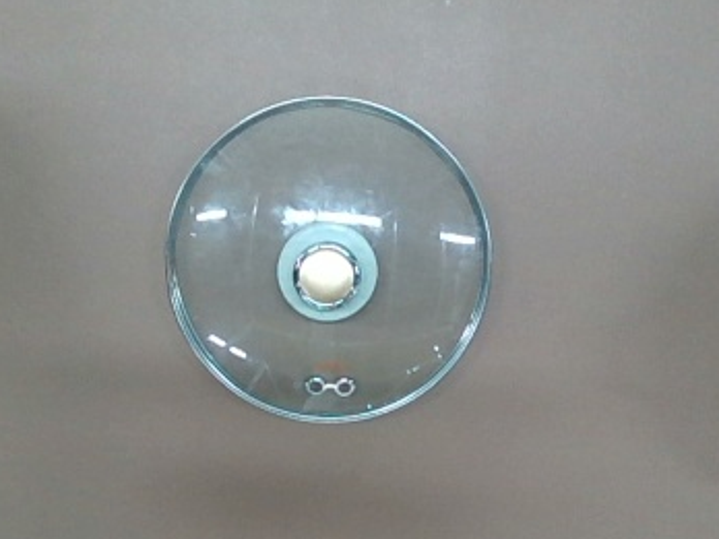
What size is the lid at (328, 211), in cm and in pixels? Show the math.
Real span ≈ 23.8 cm
Edge pixels: (328, 98), (328, 420)
Span in the image = 420 - 98 = 322 px
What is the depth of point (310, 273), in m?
0.54
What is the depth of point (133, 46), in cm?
56.1
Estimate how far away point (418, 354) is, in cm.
60.9
